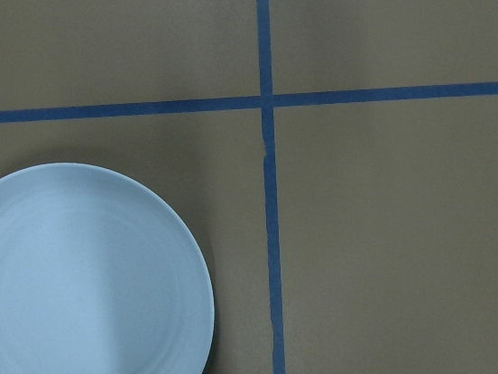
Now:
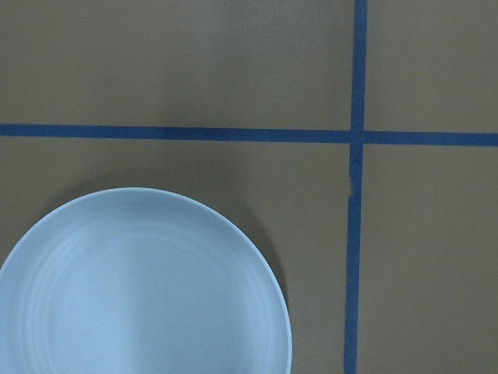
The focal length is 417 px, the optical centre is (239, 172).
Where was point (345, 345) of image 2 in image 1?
[271, 298]
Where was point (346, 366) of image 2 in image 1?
[274, 317]
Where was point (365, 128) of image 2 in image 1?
[274, 92]
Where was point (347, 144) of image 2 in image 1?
[259, 109]
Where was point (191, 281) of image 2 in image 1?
[123, 249]
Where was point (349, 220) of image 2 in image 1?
[266, 181]
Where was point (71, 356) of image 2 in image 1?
[17, 328]
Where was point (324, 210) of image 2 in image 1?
[242, 173]
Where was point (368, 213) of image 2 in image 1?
[283, 172]
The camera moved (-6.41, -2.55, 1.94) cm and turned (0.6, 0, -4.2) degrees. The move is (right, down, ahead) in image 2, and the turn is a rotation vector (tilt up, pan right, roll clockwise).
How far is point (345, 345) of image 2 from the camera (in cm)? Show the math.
Match in image 1: (271, 298)
Lens distortion: small
Corrected for the turn = (271, 298) rotated by (-0.6, 0, 4.2) degrees = (262, 305)
Shift in x = 262 - 345 = -83 px
Pixels from centre = 262 - 239 = 23 px
Depth = (focal length · move right - pixels from centre · move ahead) / shift = (417 · (-6.41) - 23 · 1.94) / (-83) = (-2672.97 - 44.62) / (-83) = -2717.59 / (-83) = 32.7 cm
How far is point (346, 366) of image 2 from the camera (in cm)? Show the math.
Match in image 1: (274, 317)
Lens distortion: small
Corrected for the turn = (274, 317) rotated by (-0.6, 0, 4.2) degrees = (263, 324)
Shift in x = 263 - 346 = -83 px
Pixels from centre = 263 - 239 = 24 px
Depth = (focal length · move right - pixels from centre · move ahead) / shift = (417 · (-6.41) - 24 · 1.94) / (-83) = (-2672.97 - 46.56) / (-83) = -2719.53 / (-83) = 32.8 cm
